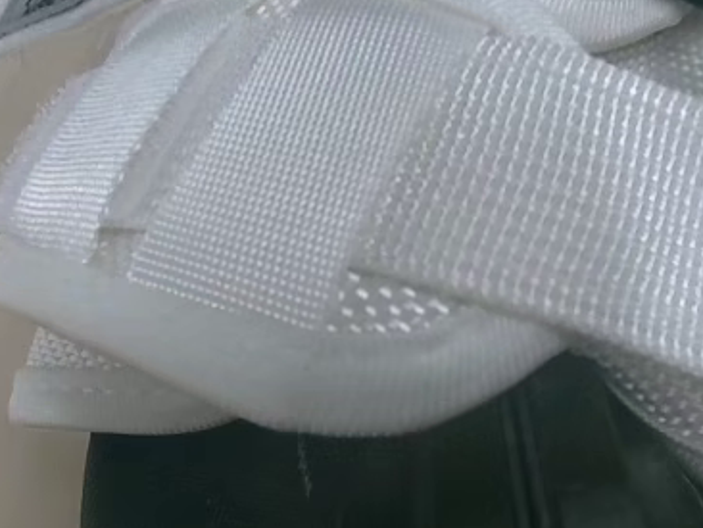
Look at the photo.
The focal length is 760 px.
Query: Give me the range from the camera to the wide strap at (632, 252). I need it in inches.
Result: 2.3 inches.
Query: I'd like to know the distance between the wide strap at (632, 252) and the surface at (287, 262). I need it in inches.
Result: My estimate is 1.1 inches.
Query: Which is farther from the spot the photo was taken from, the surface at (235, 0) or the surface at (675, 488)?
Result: The surface at (235, 0) is further.
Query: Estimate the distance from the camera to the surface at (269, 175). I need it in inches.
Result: 2.8 inches.
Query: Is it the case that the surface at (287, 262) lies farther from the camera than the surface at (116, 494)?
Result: No
